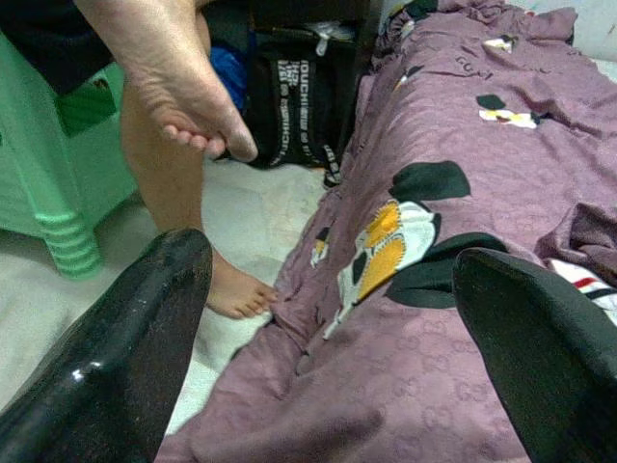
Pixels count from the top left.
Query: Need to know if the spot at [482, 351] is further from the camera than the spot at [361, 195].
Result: No.
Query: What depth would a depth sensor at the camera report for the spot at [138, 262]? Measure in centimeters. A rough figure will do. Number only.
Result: 8
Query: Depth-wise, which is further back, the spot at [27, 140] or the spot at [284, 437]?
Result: spot at [27, 140]
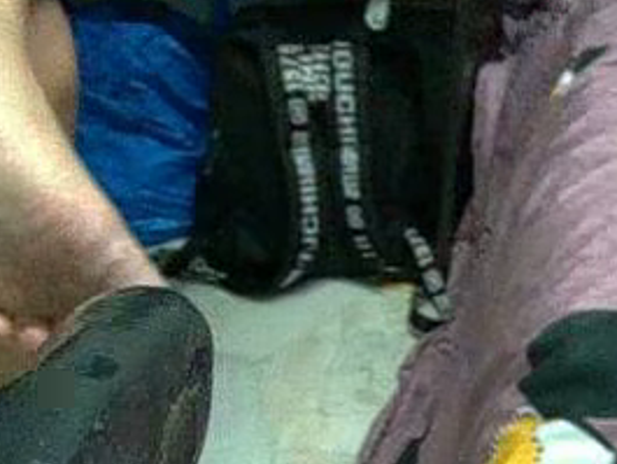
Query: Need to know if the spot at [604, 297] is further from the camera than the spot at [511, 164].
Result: No.
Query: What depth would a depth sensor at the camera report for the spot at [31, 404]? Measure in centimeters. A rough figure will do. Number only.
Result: 7
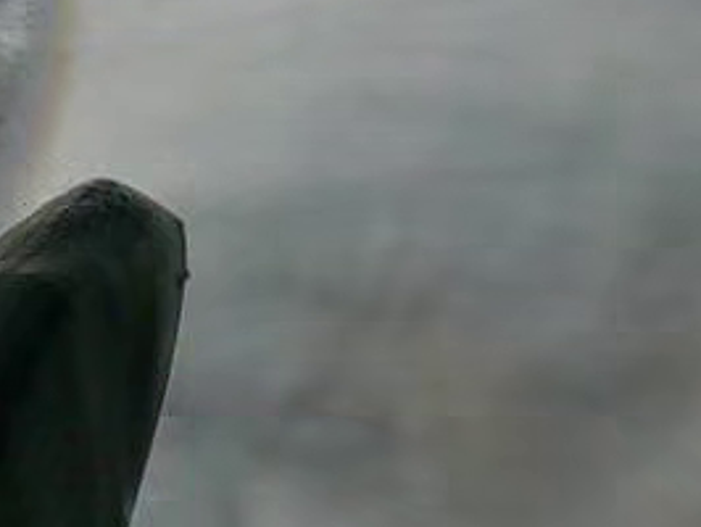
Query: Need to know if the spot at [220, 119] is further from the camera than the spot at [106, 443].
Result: Yes.
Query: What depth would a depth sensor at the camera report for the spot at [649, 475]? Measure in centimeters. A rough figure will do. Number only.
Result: 18
